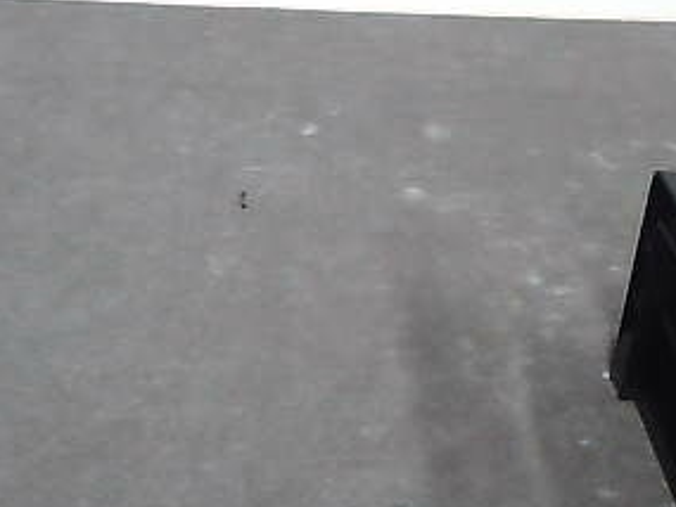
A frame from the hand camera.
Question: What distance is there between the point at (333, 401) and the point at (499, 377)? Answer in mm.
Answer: ~58 millimetres.

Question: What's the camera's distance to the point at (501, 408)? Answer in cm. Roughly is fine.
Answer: ~35 centimetres.

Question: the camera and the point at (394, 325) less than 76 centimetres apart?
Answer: Yes.

